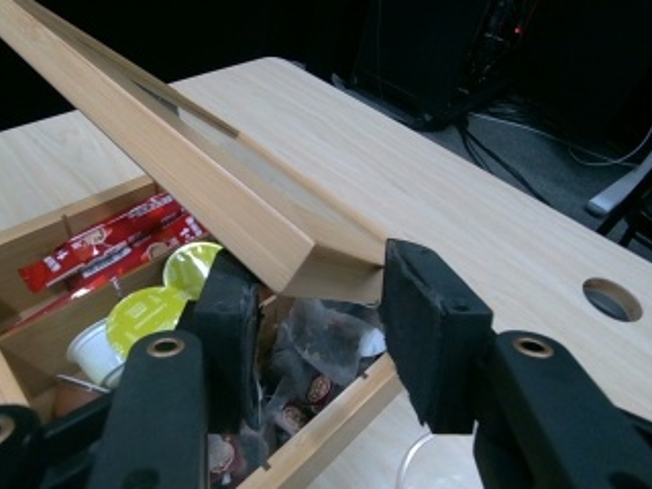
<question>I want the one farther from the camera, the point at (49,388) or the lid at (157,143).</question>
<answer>The point at (49,388).</answer>
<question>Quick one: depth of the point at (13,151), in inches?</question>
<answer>16.8 in.</answer>
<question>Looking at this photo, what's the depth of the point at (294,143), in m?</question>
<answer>0.518 m.</answer>
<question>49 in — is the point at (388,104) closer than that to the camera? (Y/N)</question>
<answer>N.</answer>
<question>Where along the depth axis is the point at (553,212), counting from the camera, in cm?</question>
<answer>50.5 cm.</answer>
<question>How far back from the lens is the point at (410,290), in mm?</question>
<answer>85 mm.</answer>
